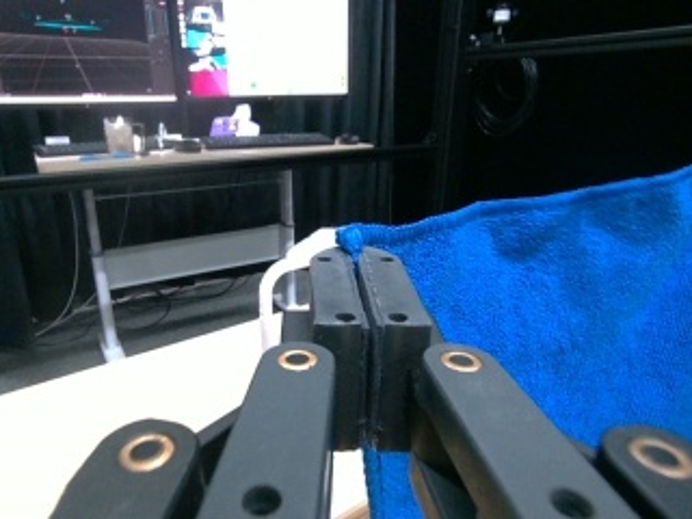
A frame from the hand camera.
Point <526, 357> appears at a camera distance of 181 mm.
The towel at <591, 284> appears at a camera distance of 191 mm.
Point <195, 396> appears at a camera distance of 451 mm.
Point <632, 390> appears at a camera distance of 199 mm.
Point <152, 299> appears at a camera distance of 2100 mm.
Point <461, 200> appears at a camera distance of 1700 mm.
